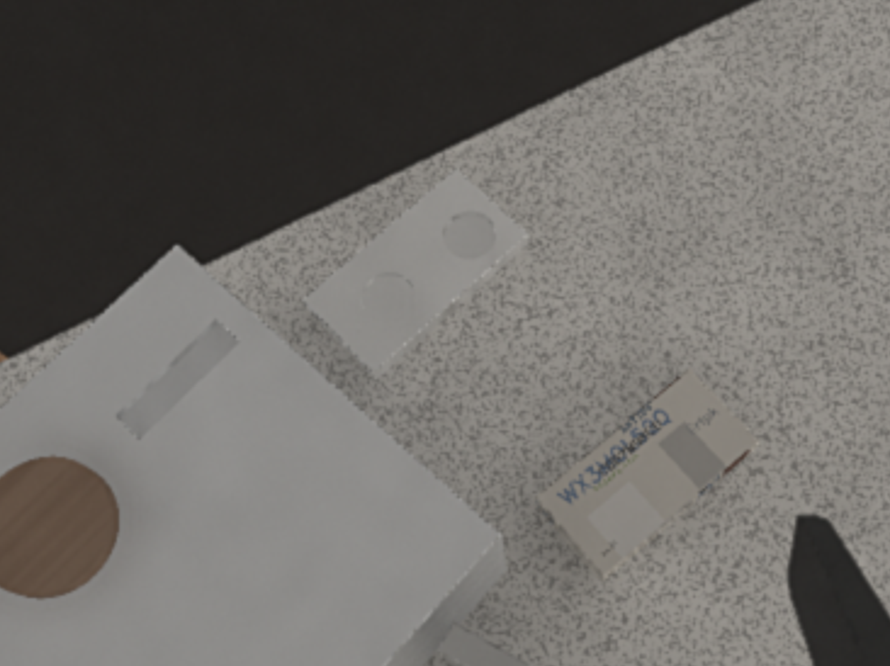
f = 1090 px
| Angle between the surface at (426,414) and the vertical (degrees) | 90 |
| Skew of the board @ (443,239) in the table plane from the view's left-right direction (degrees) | 43 |
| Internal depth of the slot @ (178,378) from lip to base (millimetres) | 3 |
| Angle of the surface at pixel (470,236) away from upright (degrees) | 90 |
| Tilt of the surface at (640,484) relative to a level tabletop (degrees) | 0 |
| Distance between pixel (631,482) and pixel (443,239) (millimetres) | 119 |
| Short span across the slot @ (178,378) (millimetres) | 12 |
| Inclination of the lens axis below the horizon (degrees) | 69 |
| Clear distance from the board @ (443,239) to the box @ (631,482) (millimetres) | 74 |
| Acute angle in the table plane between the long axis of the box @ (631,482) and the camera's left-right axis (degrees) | 39 |
